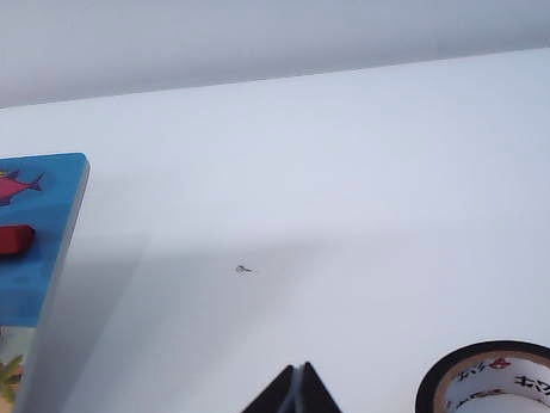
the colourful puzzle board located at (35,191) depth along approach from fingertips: 12.7 centimetres
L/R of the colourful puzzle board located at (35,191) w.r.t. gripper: Left
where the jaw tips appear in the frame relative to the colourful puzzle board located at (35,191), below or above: Below
